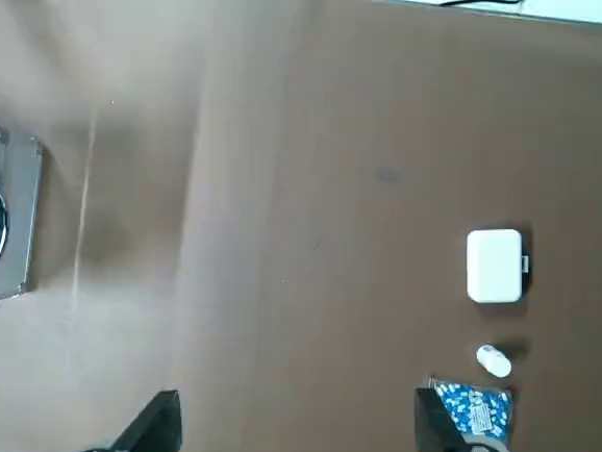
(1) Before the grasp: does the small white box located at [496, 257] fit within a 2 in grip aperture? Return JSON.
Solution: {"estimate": false}
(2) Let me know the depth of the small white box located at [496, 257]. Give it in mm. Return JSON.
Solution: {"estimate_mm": 594}
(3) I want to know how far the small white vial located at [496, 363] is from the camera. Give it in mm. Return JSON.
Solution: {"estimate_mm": 592}
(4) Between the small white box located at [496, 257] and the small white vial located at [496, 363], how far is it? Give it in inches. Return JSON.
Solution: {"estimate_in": 6.2}
